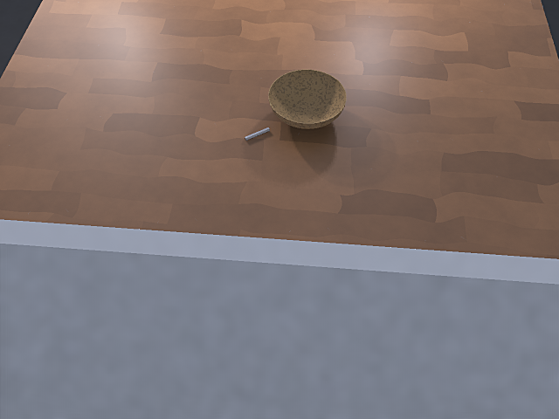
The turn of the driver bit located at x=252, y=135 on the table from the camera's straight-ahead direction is 60°.
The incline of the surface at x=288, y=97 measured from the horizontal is 34°.
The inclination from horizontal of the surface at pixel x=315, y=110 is 1°.
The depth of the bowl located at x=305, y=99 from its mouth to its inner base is 0.043 metres.
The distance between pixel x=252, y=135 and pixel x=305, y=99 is 0.135 metres.
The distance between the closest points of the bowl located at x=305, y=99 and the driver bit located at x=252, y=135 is 0.026 metres.
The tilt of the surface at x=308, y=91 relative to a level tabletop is 35°.
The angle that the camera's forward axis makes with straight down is 36°.
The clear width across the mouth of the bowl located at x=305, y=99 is 0.138 metres.
